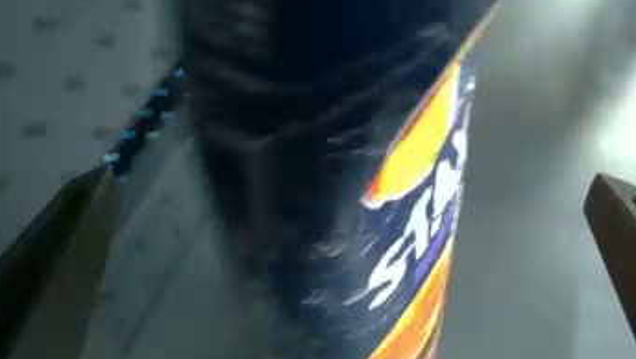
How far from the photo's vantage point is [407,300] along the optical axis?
0.130m

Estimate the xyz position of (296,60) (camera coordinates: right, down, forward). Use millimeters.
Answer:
(-3, -15, 76)

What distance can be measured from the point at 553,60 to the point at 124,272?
280 mm

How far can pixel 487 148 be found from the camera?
0.328 meters

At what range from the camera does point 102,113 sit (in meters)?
0.233

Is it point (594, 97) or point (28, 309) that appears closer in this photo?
point (28, 309)

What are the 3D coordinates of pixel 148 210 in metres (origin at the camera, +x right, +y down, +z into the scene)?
(-0.072, 0.013, 0.257)

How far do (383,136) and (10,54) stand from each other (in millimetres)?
142

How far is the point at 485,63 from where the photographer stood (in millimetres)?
378

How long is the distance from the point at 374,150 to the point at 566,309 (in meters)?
0.203

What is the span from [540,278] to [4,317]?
0.236 meters

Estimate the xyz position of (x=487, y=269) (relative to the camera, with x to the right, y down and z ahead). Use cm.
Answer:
(7.6, 4.1, 27.6)

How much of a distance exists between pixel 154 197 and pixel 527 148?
0.194m

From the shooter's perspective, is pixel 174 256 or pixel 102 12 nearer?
pixel 102 12

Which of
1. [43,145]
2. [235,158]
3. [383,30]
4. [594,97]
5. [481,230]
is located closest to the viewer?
[383,30]

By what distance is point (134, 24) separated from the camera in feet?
0.790

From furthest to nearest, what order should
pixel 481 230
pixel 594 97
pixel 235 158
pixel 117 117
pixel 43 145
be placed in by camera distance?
pixel 594 97
pixel 481 230
pixel 117 117
pixel 43 145
pixel 235 158

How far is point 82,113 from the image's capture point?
22.1 cm

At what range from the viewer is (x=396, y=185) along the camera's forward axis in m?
0.101

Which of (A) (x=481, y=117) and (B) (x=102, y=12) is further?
(A) (x=481, y=117)

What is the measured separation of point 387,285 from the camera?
0.397 feet

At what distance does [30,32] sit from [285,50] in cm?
14.5

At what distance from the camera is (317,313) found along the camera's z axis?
124 mm
